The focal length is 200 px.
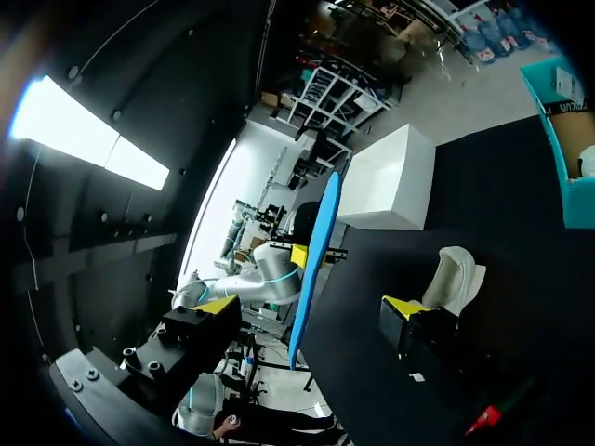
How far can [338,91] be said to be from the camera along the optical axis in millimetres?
3500

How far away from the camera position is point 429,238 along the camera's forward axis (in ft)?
1.521

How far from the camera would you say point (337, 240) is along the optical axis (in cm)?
99.2

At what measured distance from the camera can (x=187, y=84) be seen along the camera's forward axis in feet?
7.103

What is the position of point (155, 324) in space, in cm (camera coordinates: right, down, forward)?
(-457.4, 282.6, 384.2)

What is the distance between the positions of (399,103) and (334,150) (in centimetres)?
183.3

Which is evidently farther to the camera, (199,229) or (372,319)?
(199,229)

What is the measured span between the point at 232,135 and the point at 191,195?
188.0cm

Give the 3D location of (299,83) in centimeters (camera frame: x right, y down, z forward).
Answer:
(-21.4, -270.8, 289.6)

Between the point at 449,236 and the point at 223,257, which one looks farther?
the point at 223,257

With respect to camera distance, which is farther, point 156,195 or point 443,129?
point 156,195

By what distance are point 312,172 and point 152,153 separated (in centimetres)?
340.5

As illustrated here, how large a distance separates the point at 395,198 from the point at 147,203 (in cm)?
411.6

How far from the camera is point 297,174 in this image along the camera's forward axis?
12.046 ft

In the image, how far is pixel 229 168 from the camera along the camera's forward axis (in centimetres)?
446.9

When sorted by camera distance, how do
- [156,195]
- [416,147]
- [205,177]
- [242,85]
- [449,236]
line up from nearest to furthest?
[449,236], [416,147], [156,195], [242,85], [205,177]

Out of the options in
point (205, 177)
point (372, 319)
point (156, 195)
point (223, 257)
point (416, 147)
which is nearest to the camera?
point (416, 147)

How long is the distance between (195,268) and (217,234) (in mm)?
1071

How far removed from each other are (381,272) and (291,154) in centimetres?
471.3

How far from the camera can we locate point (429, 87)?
176.4 cm

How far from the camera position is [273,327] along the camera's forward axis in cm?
201.4

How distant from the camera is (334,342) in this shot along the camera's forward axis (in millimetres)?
661

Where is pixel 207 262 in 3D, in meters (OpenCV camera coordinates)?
(-2.599, 0.849, 4.371)
